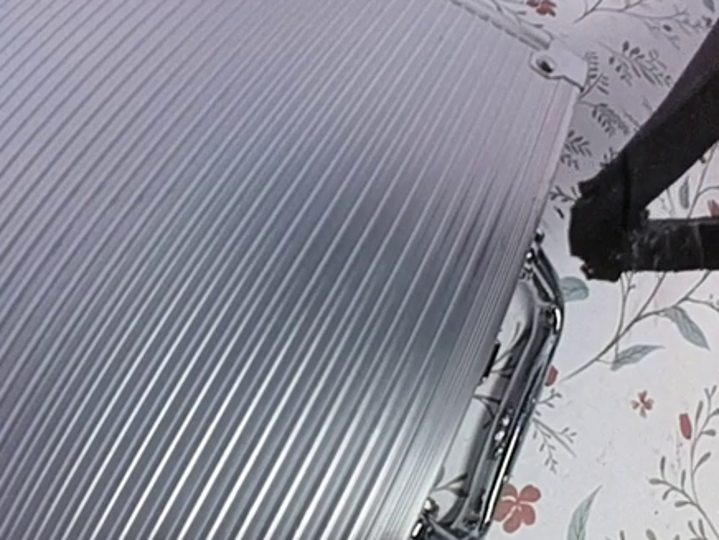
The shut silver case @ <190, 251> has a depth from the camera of 11.4 cm.
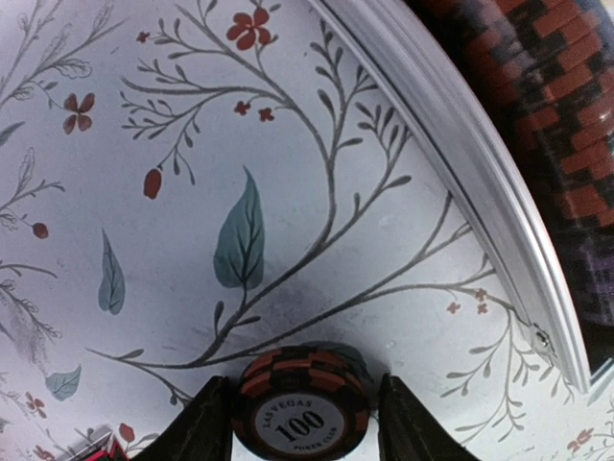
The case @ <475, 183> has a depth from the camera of 6.3 cm.
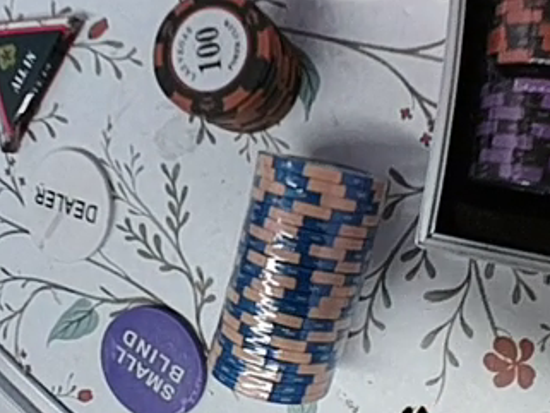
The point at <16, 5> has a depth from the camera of 24.3 cm.
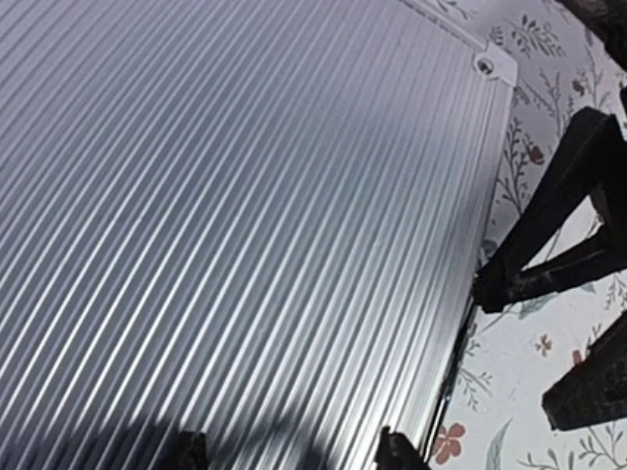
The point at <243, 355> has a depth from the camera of 10.7 cm.
